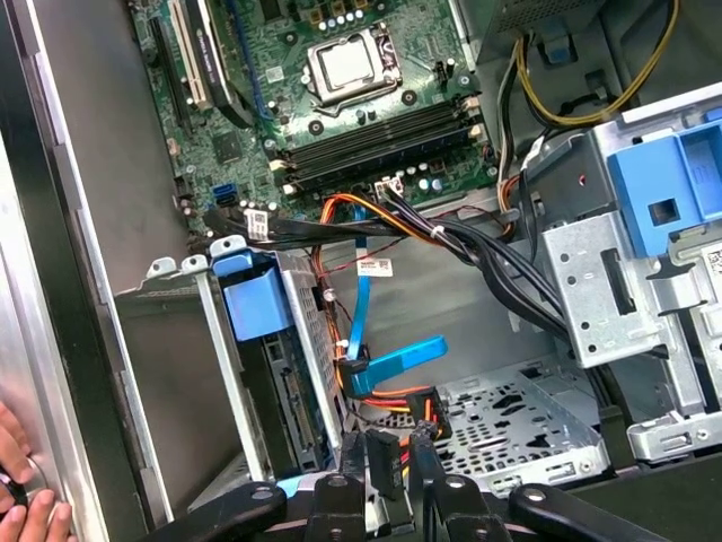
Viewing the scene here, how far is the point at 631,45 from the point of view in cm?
31.4

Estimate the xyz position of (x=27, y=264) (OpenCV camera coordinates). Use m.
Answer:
(-0.289, -0.011, 0.385)

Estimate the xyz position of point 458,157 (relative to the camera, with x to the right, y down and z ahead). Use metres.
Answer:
(0.075, -0.090, 0.338)

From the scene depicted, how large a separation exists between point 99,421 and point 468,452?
0.177m

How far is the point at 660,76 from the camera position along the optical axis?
0.943 feet

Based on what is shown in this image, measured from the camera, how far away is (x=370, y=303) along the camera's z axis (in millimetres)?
360

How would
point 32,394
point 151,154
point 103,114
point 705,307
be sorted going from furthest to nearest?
point 32,394
point 151,154
point 103,114
point 705,307

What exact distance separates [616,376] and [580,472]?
0.073 m

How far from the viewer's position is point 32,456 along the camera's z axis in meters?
0.384

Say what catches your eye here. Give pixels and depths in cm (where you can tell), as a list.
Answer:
- coloured power leads [425, 419]
- motherboard [339, 68]: 34.1 cm
- blue data cable [390, 367]

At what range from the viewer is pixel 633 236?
183 mm

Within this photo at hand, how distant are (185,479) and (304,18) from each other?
0.336m

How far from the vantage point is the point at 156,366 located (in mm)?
262

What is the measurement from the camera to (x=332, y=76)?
0.341 m

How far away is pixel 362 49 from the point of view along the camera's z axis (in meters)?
0.340

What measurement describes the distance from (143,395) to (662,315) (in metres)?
0.256

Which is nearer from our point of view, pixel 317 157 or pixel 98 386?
pixel 98 386
